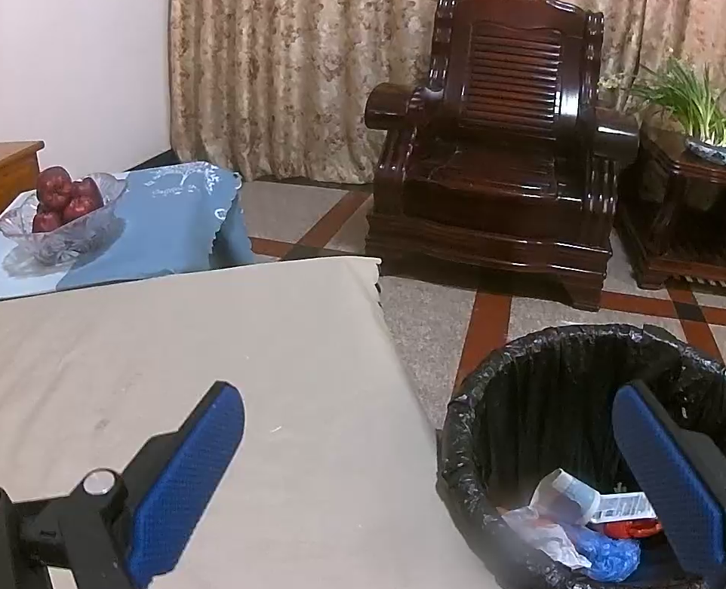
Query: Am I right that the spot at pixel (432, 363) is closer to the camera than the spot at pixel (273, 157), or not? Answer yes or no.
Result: yes
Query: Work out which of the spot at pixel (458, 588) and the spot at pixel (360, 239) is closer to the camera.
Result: the spot at pixel (458, 588)
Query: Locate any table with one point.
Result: (139, 371)
